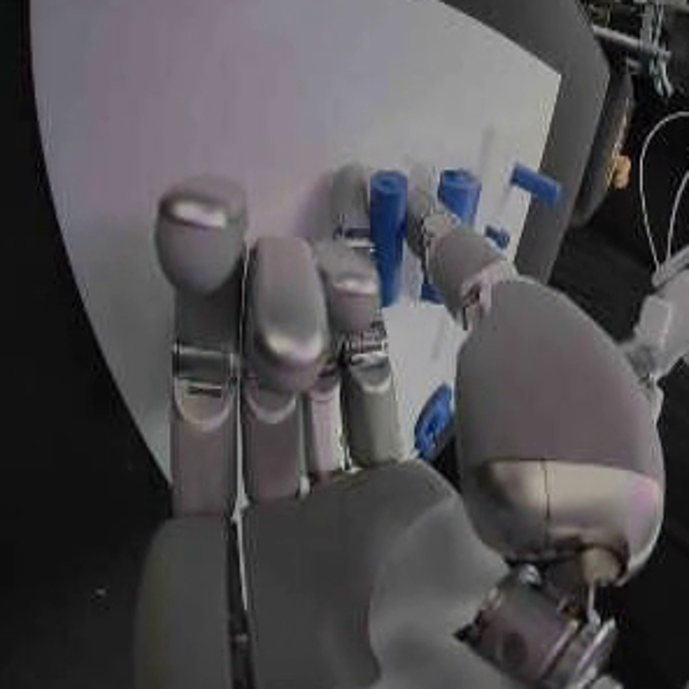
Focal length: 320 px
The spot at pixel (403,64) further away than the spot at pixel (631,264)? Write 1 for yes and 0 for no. 0
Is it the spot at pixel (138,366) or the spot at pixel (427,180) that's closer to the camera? The spot at pixel (138,366).
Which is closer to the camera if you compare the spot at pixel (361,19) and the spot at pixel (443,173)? The spot at pixel (361,19).
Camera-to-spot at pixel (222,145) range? 9.0 cm.
